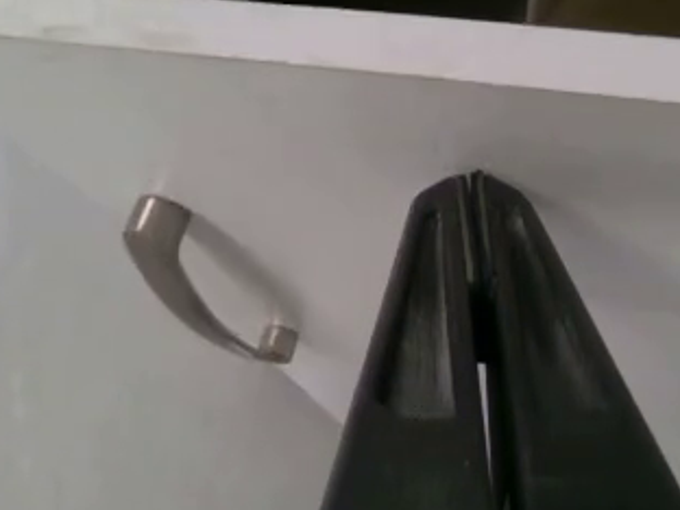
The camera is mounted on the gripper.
What depth would a depth sensor at the camera report for the spot at (70, 314)? In centimetres, please.
About 113.8 centimeters from the camera.
Report the depth value at the spot at (314, 421). In centimetres, please.
The depth is 98.9 centimeters.
Which is at less depth: the spot at (1, 262) or the spot at (543, 136)?
The spot at (543, 136), it seems.
